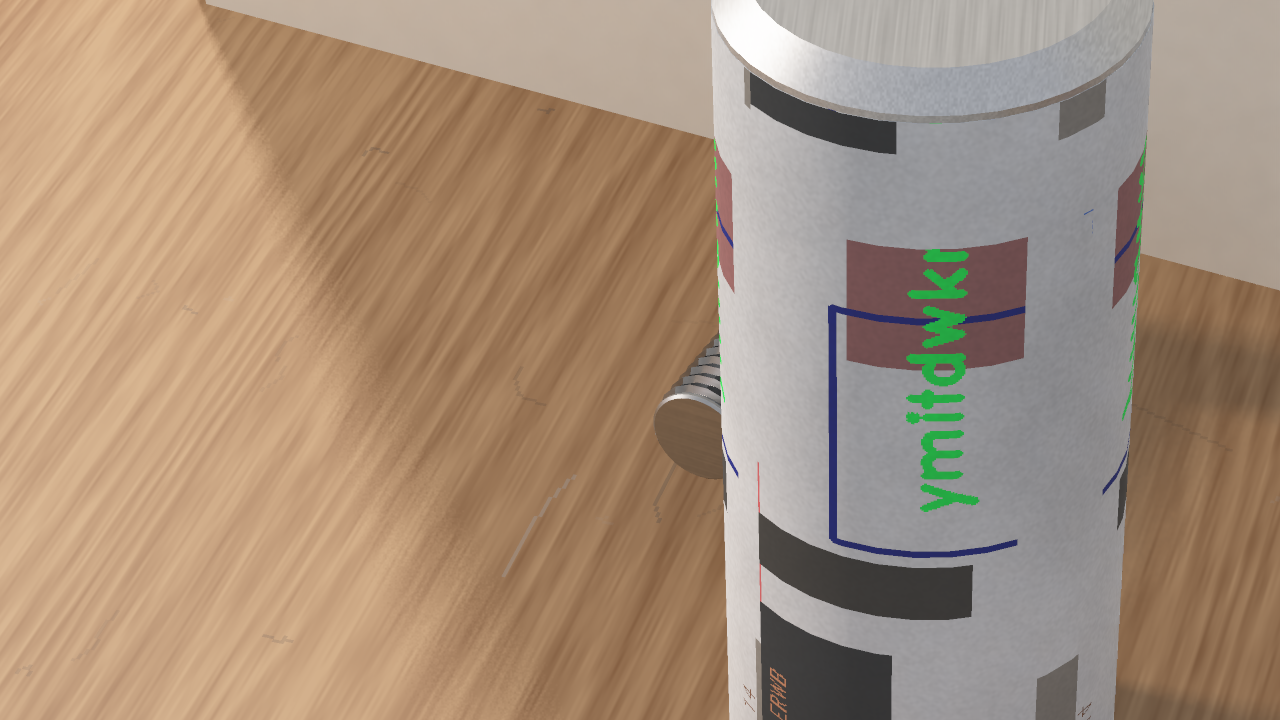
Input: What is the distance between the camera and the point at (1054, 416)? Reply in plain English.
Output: It's 0.478 m away.
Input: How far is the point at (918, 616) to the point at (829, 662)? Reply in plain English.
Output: Roughly 0.016 m.
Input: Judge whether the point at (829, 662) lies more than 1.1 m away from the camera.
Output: No
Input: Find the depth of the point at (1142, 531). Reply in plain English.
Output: 0.586 m, roughly.
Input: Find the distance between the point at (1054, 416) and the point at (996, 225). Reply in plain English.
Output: About 0.033 m apart.
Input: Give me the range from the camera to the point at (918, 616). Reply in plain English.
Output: Maybe 0.493 m.
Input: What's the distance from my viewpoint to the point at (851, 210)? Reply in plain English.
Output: I'd estimate 0.457 m.
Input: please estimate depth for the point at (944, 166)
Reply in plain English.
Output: About 0.450 m.
